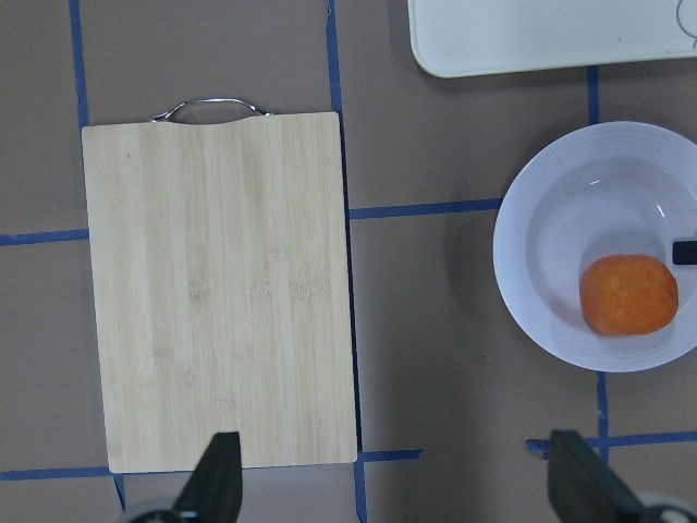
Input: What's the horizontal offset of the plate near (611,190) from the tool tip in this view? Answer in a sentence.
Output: To be in line with the plate near (611,190), the fingertips should slide 225 millimetres to the right.
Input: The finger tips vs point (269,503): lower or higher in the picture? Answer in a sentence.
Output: The finger tips are higher in the picture.
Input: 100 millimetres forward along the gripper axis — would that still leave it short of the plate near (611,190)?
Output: Yep
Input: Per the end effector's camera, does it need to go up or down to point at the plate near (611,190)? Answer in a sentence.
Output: Aiming the end effector at the plate near (611,190) requires, in the camera image, a move up.
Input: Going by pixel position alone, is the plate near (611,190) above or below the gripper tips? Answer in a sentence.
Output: In the photo, the plate near (611,190) is above the gripper tips.
